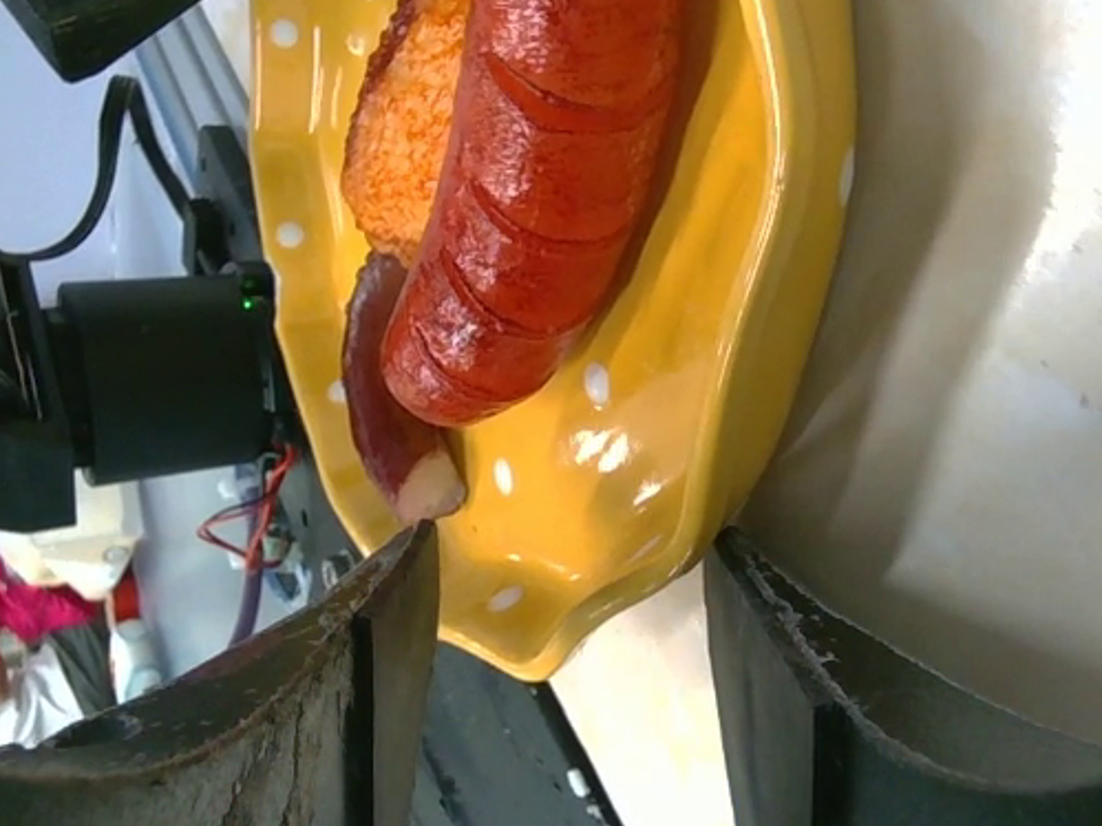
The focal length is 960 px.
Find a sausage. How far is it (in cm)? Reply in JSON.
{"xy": [575, 1], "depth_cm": 12.4}
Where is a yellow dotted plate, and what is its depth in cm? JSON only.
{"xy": [615, 464], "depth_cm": 17.0}
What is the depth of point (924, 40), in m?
0.11
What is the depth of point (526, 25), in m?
0.13
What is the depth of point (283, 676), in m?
0.09
